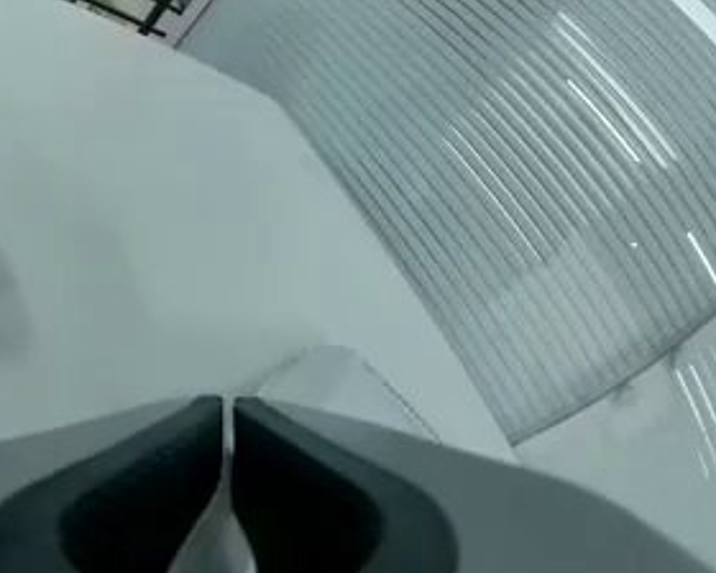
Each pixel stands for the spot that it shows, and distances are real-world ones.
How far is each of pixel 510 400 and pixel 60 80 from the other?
724 mm

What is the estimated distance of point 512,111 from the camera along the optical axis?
1.902 ft

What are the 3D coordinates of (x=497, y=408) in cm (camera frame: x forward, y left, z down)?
(64.6, -22.7, 19.4)

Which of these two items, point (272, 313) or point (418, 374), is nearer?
point (272, 313)

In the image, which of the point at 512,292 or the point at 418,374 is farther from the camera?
the point at 512,292

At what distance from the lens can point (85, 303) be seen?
0.531 feet

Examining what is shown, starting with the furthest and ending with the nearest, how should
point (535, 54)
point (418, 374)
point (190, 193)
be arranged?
point (535, 54) → point (418, 374) → point (190, 193)

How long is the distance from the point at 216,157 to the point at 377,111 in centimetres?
38.5

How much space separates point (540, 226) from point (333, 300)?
0.380 meters

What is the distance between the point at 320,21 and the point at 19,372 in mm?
758

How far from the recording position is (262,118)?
52.2 centimetres

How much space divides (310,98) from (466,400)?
569 mm

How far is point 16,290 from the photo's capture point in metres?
0.130

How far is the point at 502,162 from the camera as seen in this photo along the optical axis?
597 mm

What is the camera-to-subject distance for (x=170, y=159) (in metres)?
0.284

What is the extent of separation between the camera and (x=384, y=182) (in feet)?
2.154

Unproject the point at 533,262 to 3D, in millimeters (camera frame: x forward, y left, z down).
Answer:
(606, -268, -30)

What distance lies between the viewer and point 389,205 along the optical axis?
65.9 centimetres

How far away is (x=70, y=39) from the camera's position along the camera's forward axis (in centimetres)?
24.6

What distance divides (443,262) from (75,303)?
0.563m

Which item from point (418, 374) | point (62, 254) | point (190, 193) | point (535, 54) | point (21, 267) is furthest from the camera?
point (535, 54)

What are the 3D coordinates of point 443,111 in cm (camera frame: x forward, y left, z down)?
(61.0, -15.2, -27.7)

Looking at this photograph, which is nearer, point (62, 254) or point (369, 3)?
point (62, 254)
